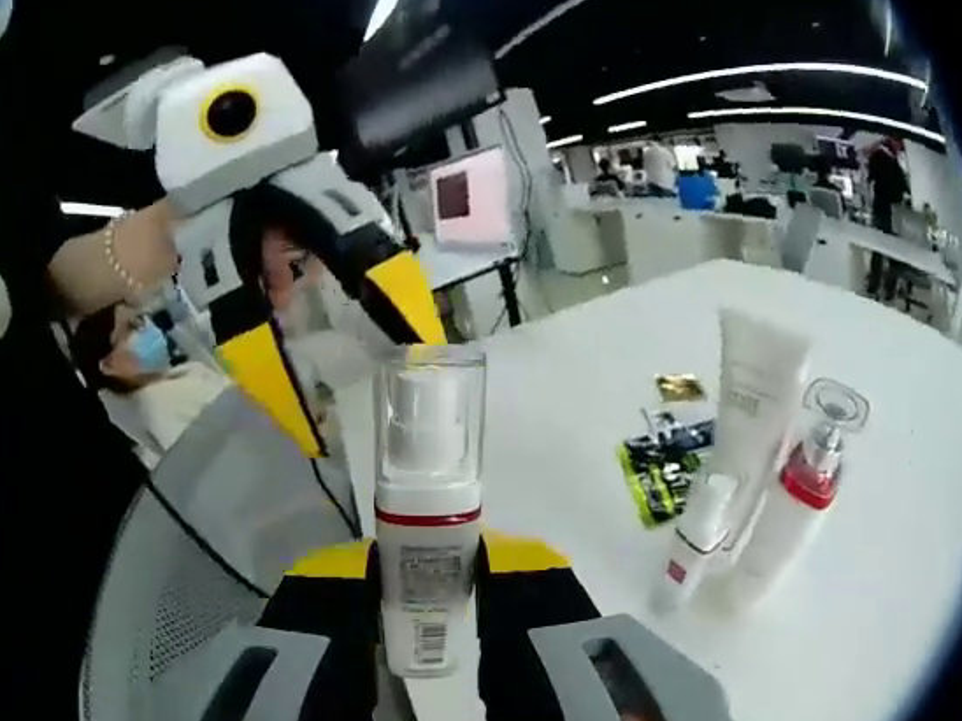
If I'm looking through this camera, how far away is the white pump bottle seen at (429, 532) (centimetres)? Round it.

9 centimetres.

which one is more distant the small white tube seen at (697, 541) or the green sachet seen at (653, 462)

The green sachet.

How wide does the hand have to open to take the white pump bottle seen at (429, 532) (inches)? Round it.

1 inch.

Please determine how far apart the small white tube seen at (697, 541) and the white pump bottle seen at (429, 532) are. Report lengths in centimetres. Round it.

16 centimetres.

